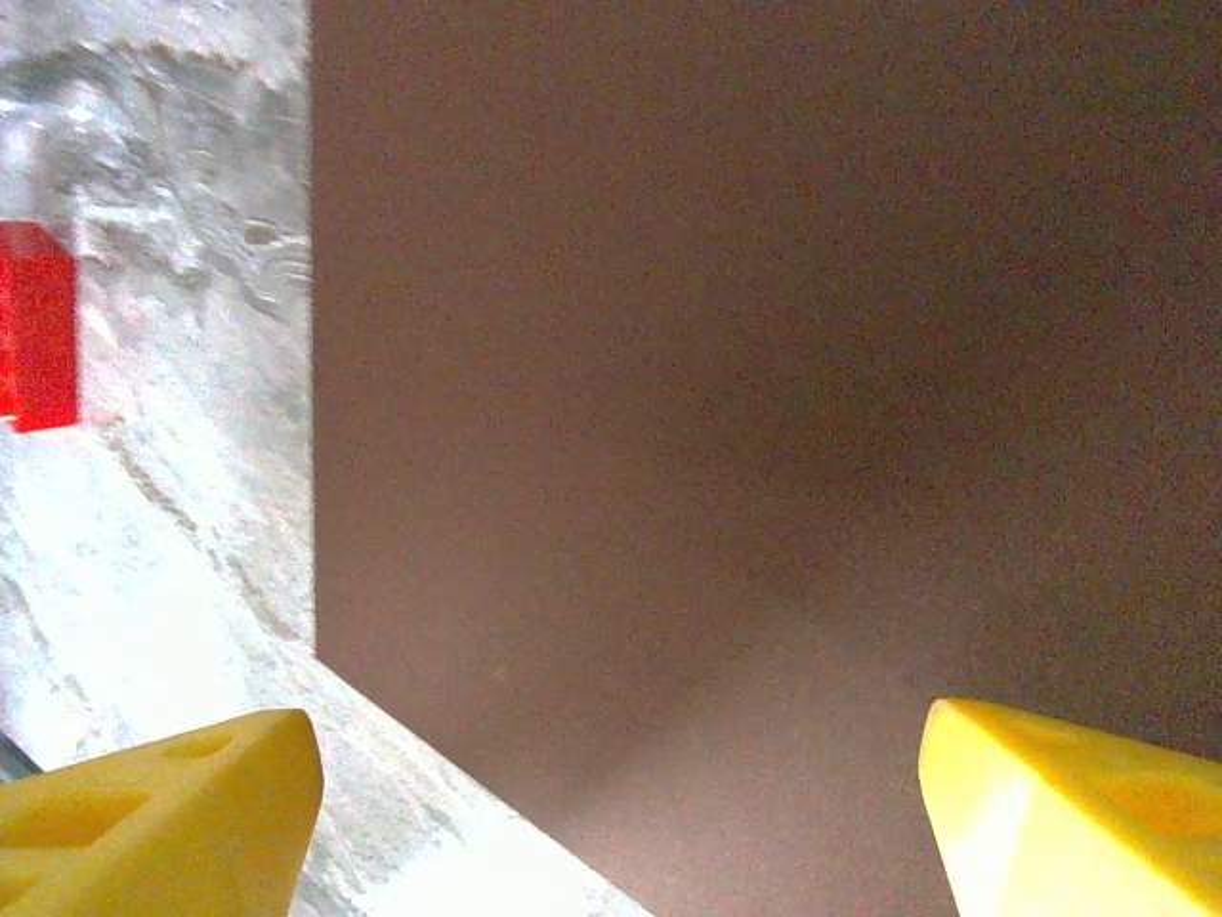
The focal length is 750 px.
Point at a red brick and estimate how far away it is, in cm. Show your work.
Location: (35, 321)
Edge pixels: (40, 224), (40, 428)
Size in pixels = 428 - 224 = 204 px
Actual size: about 6.9 cm
Distance = focal length * actual size / size in pixels = 750 * 6.9 / 204 = 25.4 cm
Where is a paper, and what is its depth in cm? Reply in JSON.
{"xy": [764, 383], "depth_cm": 10.7}
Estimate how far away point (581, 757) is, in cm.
14.9
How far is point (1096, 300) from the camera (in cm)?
8.1
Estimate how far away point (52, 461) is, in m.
0.297
